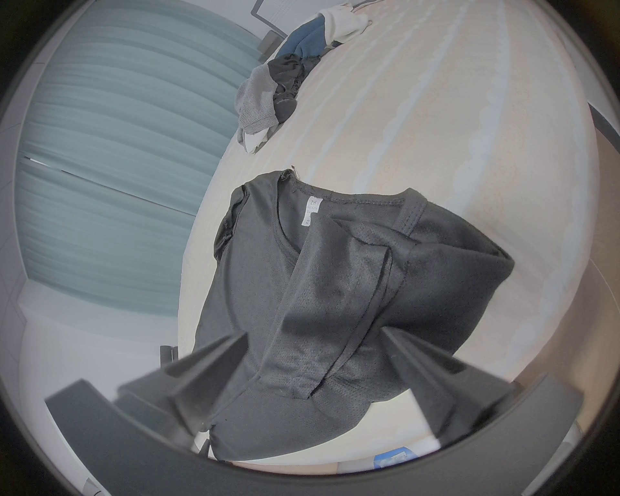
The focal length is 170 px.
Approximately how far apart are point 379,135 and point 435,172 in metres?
0.070

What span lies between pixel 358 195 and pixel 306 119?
213 mm

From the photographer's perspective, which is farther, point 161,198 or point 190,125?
point 161,198

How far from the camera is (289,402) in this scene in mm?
119

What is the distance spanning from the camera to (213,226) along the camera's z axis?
509 millimetres

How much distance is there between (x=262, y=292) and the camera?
196 mm

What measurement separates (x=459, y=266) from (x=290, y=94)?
1.495 ft

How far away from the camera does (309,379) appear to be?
104 millimetres

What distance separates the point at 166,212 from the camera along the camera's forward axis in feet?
4.120

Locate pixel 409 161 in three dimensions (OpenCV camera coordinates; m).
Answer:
(0.076, -0.066, 0.107)

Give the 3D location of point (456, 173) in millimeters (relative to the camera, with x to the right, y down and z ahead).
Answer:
(94, -48, 81)

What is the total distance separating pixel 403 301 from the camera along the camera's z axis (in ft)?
0.285

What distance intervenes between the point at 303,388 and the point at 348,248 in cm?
11.1

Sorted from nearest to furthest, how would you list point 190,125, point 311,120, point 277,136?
point 311,120 → point 277,136 → point 190,125

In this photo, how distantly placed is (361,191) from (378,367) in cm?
13.1

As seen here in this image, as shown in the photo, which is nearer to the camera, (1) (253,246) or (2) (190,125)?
(1) (253,246)

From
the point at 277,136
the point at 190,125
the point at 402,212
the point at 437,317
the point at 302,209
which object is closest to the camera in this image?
the point at 437,317

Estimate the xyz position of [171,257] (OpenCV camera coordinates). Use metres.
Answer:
(-1.508, 0.104, 1.517)

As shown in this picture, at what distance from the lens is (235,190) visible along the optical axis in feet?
1.143

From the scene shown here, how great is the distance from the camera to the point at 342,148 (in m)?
0.164

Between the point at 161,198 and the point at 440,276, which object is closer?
the point at 440,276

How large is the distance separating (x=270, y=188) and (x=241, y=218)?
105 mm

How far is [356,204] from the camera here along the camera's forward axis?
133 millimetres
